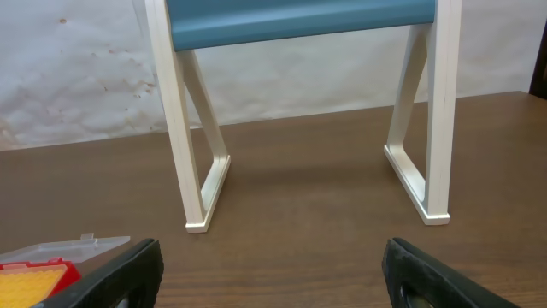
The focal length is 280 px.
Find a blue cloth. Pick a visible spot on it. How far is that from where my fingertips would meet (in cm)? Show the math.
Where the fingertips would meet: at (272, 241), depth ≈ 9.9 cm
Blue cloth: at (211, 22), depth ≈ 27.9 cm
Forward = object depth − fingertip depth = 27.9 − 9.9 = 18.0 cm
Right of the fingertips ≈ -6.1 cm
Down from the fingertips ≈ -16.4 cm
Straight-line distance = √(forward² + right² + down²) = √(18.0² + (-6.1)² + (-16.4)²) = 25.1 cm
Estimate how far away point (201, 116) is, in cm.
39.8
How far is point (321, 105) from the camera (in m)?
0.609
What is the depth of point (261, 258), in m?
0.301
